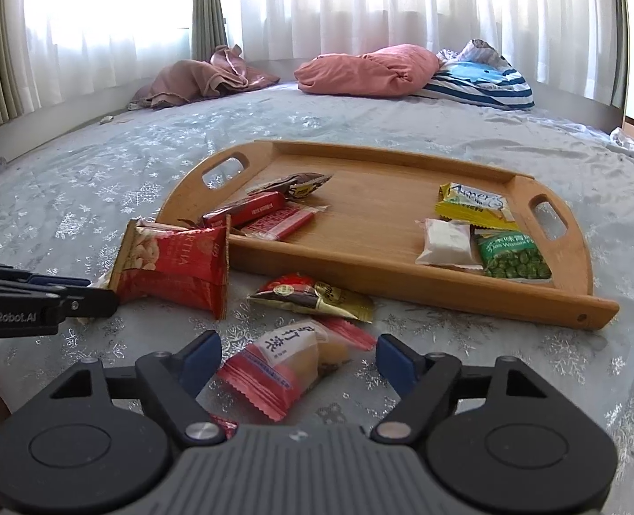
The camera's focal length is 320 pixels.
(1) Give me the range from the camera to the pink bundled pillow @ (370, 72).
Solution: 981 mm.
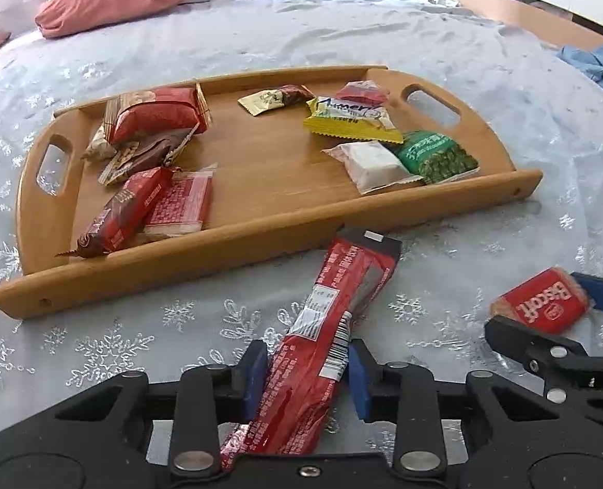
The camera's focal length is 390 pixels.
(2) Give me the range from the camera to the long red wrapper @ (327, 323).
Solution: 155 mm.
